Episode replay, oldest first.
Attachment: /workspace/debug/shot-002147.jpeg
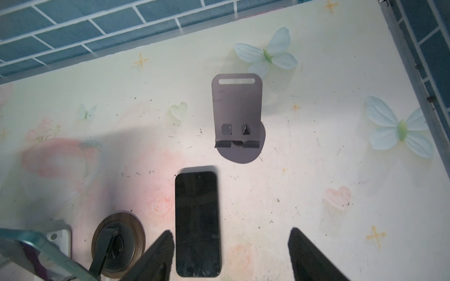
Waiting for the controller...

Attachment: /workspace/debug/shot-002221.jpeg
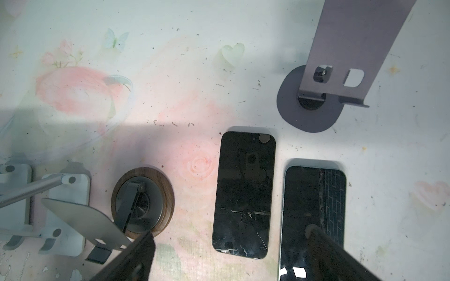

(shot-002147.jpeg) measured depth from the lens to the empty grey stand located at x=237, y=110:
19.8 cm
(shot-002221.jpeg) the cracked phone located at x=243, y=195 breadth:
7.2 cm
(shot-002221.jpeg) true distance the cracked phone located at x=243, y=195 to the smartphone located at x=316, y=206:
9.1 cm
